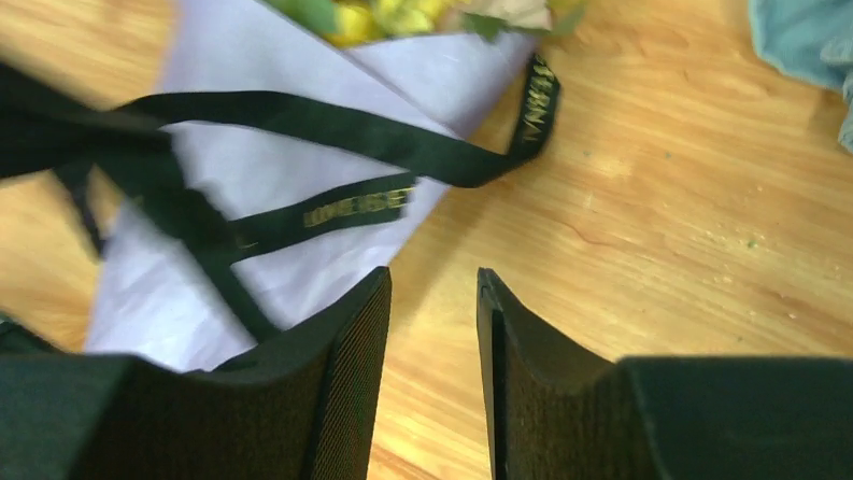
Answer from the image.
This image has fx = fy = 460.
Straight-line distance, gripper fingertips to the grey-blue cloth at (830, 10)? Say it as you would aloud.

Twenty-five centimetres.

